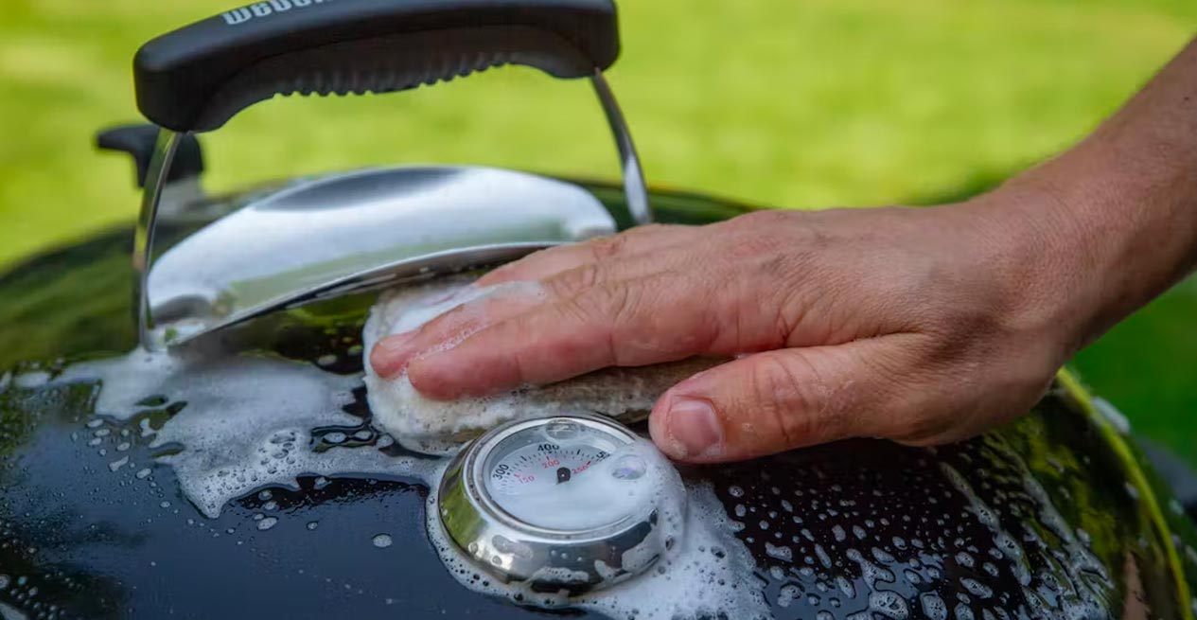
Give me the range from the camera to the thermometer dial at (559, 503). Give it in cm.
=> 42.8 centimeters.
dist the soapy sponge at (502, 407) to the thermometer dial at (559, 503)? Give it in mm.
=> 47 millimeters.
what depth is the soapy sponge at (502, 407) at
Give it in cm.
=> 46.6 centimeters.
